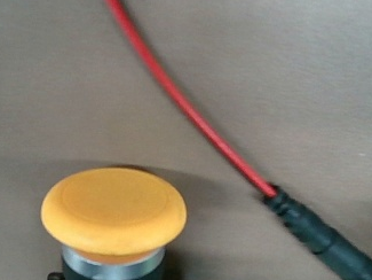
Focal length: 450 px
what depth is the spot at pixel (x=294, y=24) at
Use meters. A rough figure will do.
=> 0.12 m
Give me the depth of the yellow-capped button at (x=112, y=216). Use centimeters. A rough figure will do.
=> 12 cm
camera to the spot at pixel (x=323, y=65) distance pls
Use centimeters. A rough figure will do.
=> 13 cm
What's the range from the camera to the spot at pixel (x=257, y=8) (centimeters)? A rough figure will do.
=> 12 cm
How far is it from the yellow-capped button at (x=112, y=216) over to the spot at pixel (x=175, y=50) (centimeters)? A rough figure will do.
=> 5 cm
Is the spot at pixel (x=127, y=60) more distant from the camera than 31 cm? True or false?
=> False
